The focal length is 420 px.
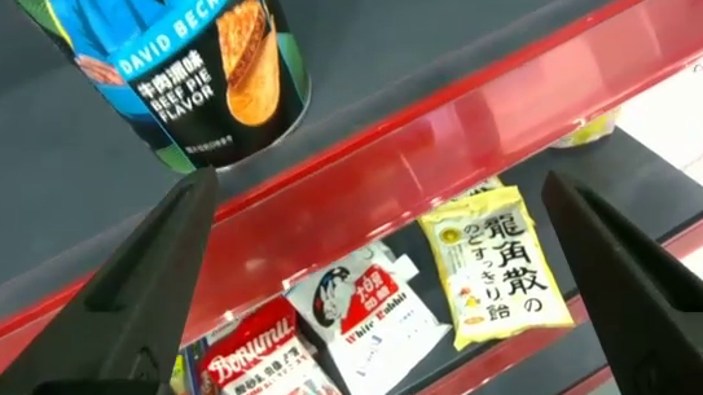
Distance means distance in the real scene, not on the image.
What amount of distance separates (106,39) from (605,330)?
13.9cm

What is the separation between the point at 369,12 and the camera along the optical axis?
0.605ft

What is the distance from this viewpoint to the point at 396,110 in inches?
5.84

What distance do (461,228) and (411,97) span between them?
1.422ft

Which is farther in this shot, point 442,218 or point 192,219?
point 442,218

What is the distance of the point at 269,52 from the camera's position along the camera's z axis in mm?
132

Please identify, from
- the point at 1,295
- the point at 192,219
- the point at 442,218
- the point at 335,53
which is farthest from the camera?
the point at 442,218

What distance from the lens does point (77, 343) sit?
0.071 meters

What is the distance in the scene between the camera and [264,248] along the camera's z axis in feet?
0.485

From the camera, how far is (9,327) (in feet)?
0.432

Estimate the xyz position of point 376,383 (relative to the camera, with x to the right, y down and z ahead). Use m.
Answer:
(0.028, 0.212, 0.486)

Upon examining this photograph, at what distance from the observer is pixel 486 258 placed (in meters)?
0.528

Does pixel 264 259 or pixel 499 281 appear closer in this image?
pixel 264 259

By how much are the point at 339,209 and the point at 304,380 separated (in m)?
0.397

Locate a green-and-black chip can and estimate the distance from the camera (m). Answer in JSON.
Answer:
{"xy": [184, 51], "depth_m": 0.114}

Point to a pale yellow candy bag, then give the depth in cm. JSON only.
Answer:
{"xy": [495, 279], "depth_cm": 51.1}

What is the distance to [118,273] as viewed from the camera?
0.085 metres

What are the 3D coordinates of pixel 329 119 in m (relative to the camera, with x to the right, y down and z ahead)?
(-0.007, -0.026, 0.147)

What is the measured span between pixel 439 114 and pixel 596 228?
67mm
